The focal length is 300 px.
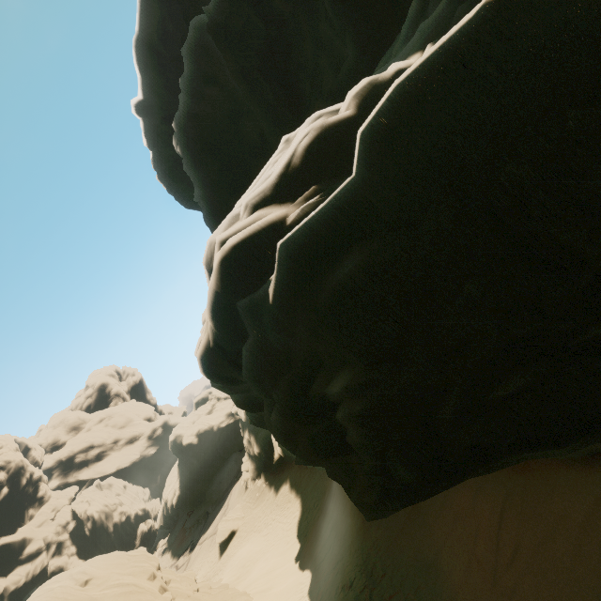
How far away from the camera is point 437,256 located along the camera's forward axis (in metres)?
3.67

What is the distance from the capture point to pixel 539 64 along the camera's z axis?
2.86 meters

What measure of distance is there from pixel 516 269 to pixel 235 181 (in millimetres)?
21657

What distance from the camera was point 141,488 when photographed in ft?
217

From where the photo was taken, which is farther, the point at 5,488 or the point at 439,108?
the point at 5,488

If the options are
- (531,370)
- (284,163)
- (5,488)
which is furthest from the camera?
(5,488)

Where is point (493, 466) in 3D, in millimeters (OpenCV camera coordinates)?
(3371, 2896, 5250)

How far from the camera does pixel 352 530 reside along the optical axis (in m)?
13.2

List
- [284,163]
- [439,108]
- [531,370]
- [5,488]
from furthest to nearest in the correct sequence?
[5,488] > [284,163] > [531,370] > [439,108]

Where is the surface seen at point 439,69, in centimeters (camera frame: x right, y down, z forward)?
(138, -231, 300)

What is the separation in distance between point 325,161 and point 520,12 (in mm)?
3495

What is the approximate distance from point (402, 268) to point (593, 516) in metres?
6.68

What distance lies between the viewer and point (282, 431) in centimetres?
555

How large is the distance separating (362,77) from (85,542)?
7218cm

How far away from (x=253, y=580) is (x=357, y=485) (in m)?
19.1

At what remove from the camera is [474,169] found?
11.0 ft

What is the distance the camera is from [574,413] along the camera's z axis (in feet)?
13.6

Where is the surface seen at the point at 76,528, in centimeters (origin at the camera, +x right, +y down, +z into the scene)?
(-3731, 3794, 5006)

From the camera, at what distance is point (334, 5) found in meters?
16.0

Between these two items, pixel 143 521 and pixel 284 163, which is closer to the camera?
pixel 284 163

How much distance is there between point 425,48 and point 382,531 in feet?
48.9

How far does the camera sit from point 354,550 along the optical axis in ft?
40.9

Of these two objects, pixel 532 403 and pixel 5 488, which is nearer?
pixel 532 403
